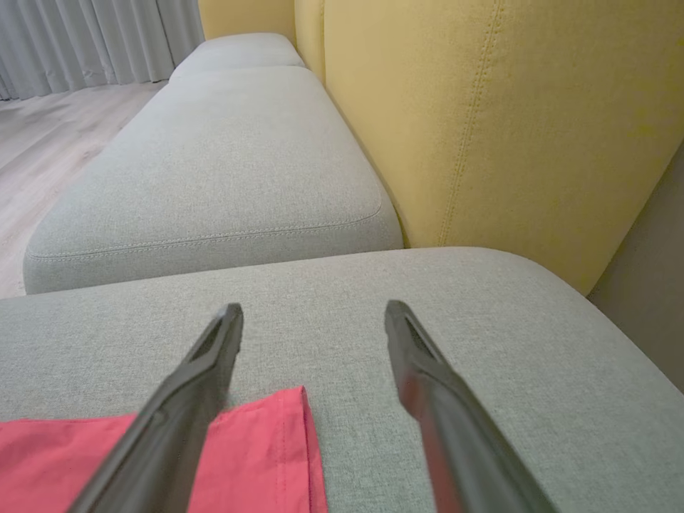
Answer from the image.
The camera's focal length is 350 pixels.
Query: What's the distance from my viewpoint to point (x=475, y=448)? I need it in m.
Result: 0.061 m
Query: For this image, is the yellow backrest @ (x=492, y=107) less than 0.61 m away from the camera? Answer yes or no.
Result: yes
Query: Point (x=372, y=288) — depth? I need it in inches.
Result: 12.7 in
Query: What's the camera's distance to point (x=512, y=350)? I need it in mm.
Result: 269 mm
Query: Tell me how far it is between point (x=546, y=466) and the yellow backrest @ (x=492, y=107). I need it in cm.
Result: 33.7 cm
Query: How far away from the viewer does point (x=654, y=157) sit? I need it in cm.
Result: 44.6 cm
